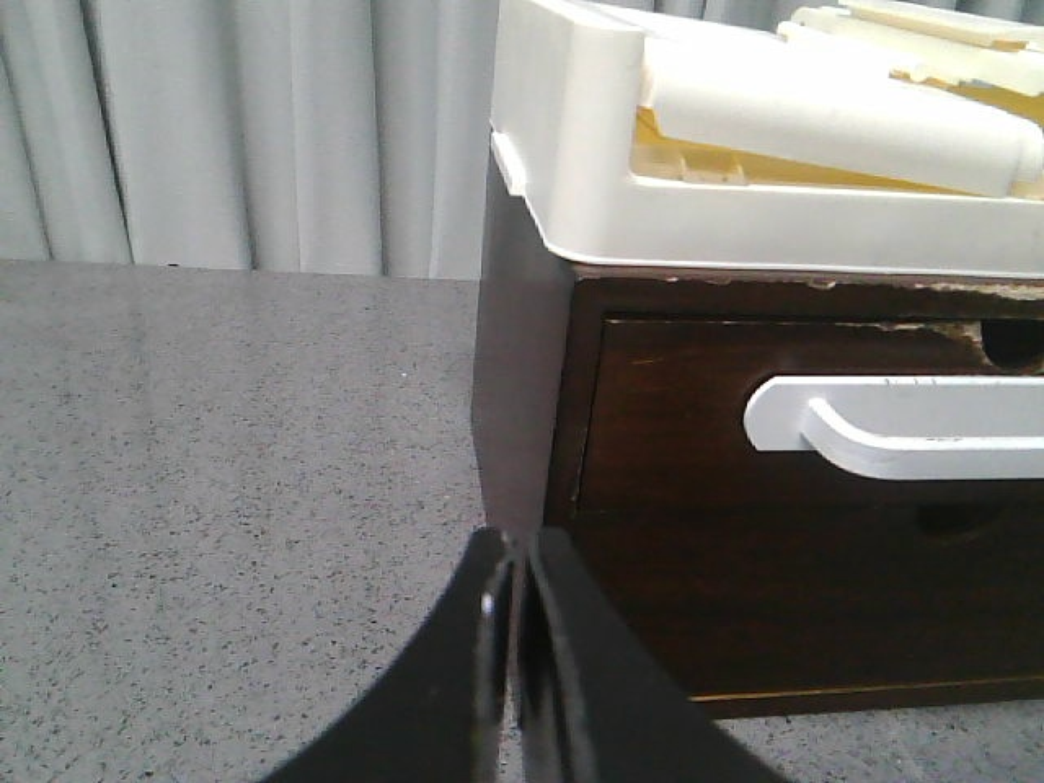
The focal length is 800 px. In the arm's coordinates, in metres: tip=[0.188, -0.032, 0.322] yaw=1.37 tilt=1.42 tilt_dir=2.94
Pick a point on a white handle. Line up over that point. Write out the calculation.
White handle: at (901, 428)
Spot straight below the gripper: below the picture
Gap right in the picture ≈ 0.142 m
Gap up in the picture ≈ 0.155 m
Picture right, in the arm's axes = (cos(yaw), sin(yaw)) = (cos(1.37), sin(1.37)) = (0.199, 0.980)
Picture up, in the arm's axes = (-sin(yaw), cos(yaw)) = (-0.980, 0.199)
Move = gap right × picture right + gap up × picture up = 0.142 × (0.199, 0.980) + 0.155 × (-0.980, 0.199) = (-0.124, 0.170) m
New position = tip + move = (0.188, -0.032) + (-0.124, 0.170) = (0.064, 0.138) m
Distance to move = √((-0.124)² + 0.170²) = 0.210 m
Lined up before moving (within 0.02 m)? 0.210 ≥ 0.02, so no
